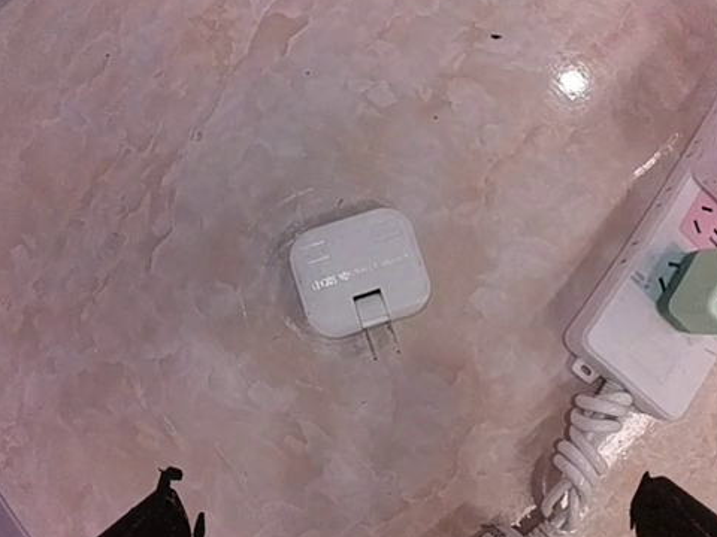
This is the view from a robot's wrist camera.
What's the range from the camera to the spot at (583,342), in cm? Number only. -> 24.6
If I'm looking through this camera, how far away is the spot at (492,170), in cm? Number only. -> 28.8
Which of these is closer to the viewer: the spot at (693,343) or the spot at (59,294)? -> spot at (693,343)
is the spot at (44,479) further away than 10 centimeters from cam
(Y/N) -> Y
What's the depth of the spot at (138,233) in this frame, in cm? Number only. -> 29.0
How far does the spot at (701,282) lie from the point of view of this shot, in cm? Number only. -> 21.5
